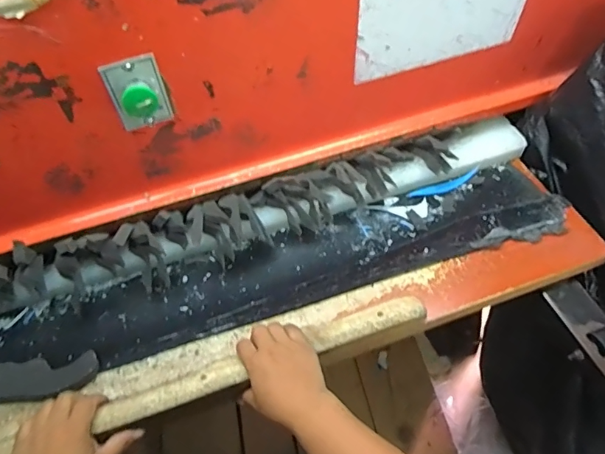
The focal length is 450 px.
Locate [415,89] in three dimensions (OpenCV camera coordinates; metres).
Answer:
(0.167, -0.204, 0.671)

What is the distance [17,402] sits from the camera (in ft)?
1.787

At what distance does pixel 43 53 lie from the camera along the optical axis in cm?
44.3

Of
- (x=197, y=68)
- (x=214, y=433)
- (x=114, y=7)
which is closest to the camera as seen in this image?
(x=114, y=7)

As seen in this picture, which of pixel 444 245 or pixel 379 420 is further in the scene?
pixel 379 420

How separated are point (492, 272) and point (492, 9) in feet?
1.175

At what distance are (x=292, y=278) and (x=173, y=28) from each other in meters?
0.363

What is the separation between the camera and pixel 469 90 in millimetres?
703

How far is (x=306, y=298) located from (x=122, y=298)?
273mm

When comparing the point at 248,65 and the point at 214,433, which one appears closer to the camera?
the point at 248,65

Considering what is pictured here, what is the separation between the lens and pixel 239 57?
526mm

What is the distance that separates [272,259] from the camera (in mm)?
682

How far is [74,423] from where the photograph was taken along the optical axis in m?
0.483

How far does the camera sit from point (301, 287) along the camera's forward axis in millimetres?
645

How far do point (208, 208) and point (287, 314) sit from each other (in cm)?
19.6

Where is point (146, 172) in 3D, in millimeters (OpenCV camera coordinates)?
(-215, -75, 609)

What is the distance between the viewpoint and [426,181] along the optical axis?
2.409 ft

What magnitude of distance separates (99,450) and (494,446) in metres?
1.215

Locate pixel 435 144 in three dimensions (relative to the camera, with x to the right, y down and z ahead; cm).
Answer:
(20.9, -13.1, 71.6)

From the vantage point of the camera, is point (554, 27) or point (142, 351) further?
point (554, 27)

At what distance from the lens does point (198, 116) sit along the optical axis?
1.864 feet

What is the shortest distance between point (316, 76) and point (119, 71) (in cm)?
24.4

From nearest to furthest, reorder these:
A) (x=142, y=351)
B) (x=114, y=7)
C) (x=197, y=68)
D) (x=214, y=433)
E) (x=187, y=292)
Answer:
(x=114, y=7), (x=197, y=68), (x=142, y=351), (x=187, y=292), (x=214, y=433)
